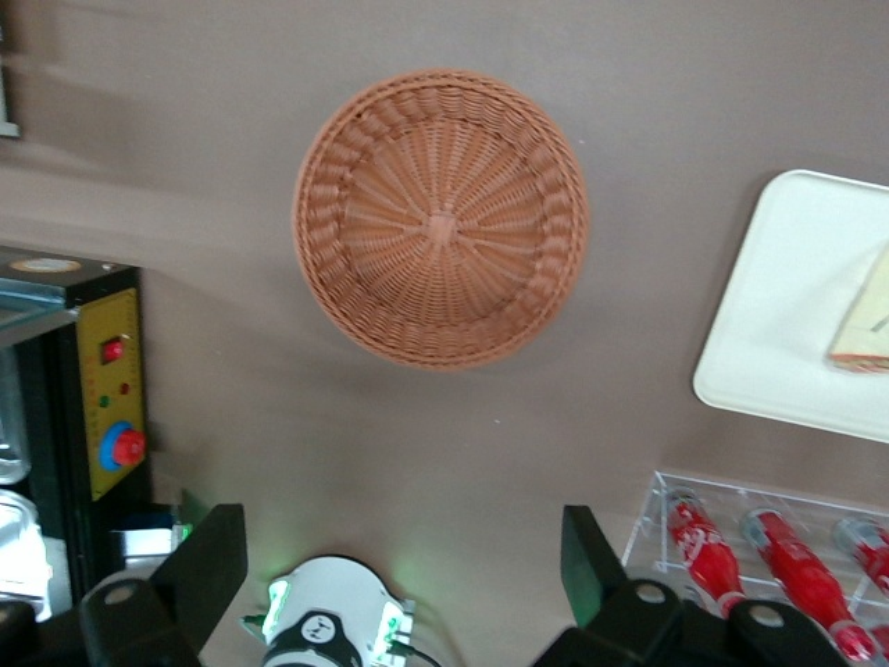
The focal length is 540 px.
1. I'd like to know the width of the basket at column 439, row 207. Use inches.
around 11.5 inches
2. For this image, determine the depth of the basket at column 439, row 207. Use inches.
around 22.6 inches
